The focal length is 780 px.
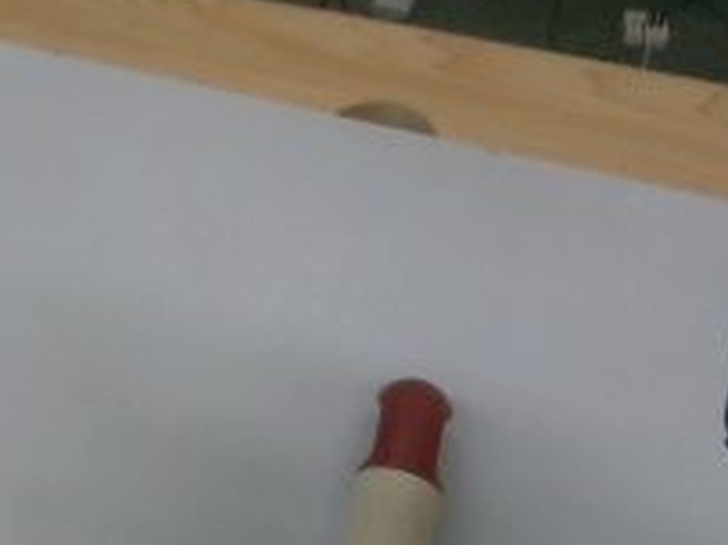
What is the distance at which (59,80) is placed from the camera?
33.0 centimetres

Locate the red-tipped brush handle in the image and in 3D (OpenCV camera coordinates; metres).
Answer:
(392, 514), at (0.007, 0.062, 0.204)

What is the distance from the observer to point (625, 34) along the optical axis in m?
1.47

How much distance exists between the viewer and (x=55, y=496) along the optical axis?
0.720ft

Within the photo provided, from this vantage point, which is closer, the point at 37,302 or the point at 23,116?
the point at 37,302

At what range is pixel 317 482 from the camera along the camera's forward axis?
229 mm

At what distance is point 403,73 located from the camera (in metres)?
0.38

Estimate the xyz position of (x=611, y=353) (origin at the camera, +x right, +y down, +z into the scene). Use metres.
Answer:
(0.078, 0.026, 0.263)

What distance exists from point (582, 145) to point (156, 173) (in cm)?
18.5

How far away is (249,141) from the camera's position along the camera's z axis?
314mm

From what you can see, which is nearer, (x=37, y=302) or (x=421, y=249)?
(x=37, y=302)

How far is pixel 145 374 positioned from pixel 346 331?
0.220 ft

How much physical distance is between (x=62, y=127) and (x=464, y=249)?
0.563 ft

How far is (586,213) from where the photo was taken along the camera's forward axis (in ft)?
0.98

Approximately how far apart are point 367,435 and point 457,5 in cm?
138.7

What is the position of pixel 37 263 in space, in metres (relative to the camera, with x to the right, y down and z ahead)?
(-0.118, -0.003, 0.269)

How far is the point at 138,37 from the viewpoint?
0.39 metres

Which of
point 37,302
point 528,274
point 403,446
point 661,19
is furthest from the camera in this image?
point 661,19
